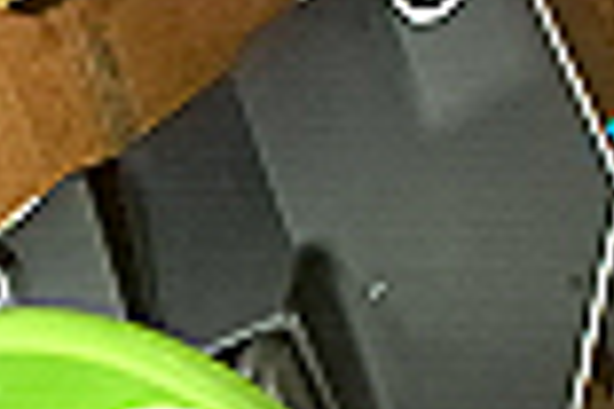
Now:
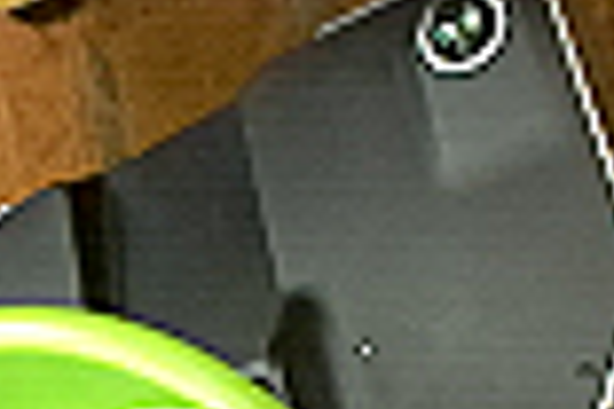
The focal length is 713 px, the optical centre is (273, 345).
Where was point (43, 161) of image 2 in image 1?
[59, 145]
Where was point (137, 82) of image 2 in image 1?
[136, 57]
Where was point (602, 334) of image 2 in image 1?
[587, 249]
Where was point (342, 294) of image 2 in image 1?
[348, 242]
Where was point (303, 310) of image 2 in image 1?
[318, 261]
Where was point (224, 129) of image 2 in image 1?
[223, 99]
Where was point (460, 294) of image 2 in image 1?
[456, 228]
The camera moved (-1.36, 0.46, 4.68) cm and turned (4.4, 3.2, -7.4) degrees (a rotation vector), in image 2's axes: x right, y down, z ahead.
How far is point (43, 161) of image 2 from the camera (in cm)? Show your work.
In image 1: (59, 145)
Lens distortion: small
With the camera's turn undone = (59, 145) rotated by (-4.4, -3.2, 7.4) degrees = (44, 172)
Disparity in y = 172 - 161 = 11 px
Pixels from centre = 172 - 345 = -173 px
Depth = (focal length * move down - pixels from centre * move ahead) / disparity = (713 * 0.46 - (-173) * 4.68) / 11 = (327.98 - (-809.64)) / 11 = 1137.62 / 11 = 103.4 cm
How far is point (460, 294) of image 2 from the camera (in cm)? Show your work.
In image 1: (456, 228)
Lens distortion: small
With the camera's turn undone = (456, 228) rotated by (-4.4, -3.2, 7.4) degrees = (423, 306)
Disparity in x = 423 - 460 = -37 px
Pixels from centre = 423 - 273 = 150 px
Depth = (focal length * move right - pixels from centre * move ahead) / disparity = (713 * (-1.36) - 150 * 4.68) / (-37) = (-969.68 - 702) / (-37) = -1671.68 / (-37) = 45.2 cm
